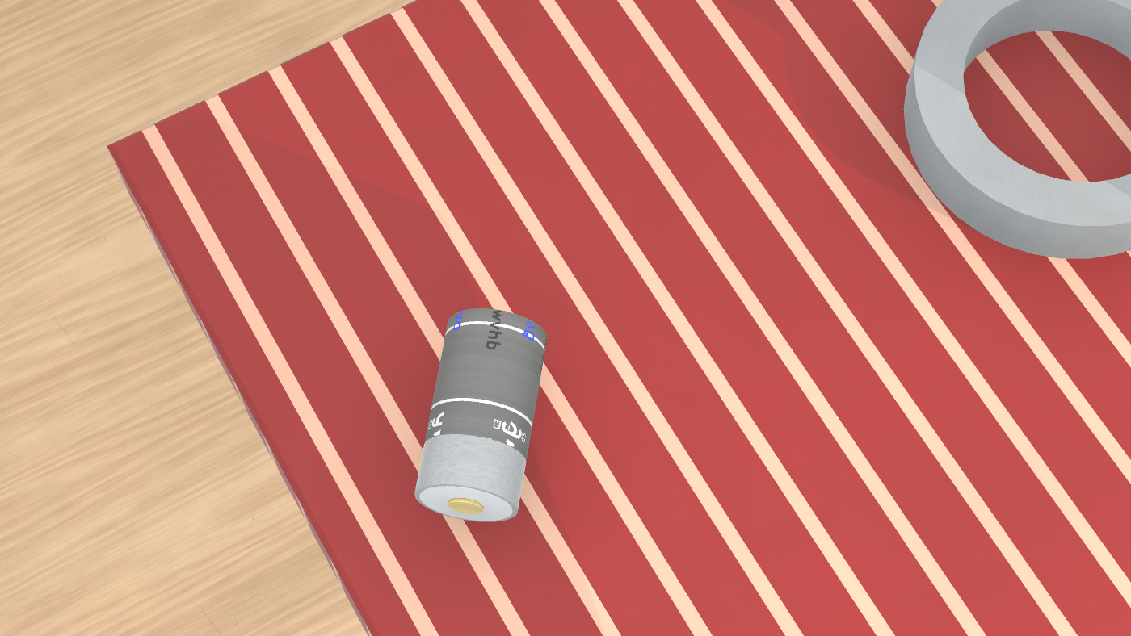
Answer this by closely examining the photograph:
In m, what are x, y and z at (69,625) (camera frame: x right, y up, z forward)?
(-0.341, -0.211, 1.340)

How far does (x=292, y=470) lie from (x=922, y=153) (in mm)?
240

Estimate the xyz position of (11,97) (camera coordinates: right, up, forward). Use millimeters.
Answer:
(-431, 172, 1520)

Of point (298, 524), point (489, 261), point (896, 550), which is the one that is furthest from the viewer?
point (298, 524)

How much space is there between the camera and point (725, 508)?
631mm

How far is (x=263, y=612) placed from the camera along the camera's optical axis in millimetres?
1343

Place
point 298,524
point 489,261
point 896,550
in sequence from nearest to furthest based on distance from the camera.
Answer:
point 896,550, point 489,261, point 298,524

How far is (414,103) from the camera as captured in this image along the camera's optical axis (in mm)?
696

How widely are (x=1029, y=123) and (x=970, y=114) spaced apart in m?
0.037

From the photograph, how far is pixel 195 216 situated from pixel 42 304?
0.810 meters

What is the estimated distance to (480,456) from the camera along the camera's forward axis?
604 mm

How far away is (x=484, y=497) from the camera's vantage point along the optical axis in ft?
1.988

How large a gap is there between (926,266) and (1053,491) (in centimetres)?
8.9

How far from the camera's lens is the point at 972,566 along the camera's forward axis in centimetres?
62.2

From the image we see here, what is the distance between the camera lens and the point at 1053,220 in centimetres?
64.7

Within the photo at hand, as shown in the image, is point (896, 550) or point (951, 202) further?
point (951, 202)

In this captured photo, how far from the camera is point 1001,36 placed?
0.702 metres

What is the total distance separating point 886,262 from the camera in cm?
66.8

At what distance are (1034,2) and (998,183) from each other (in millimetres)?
78

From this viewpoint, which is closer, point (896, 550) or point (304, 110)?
point (896, 550)

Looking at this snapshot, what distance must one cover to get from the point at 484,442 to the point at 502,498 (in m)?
0.018

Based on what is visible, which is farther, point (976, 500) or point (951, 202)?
point (951, 202)

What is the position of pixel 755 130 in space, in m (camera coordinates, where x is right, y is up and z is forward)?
(0.067, 0.066, 0.690)
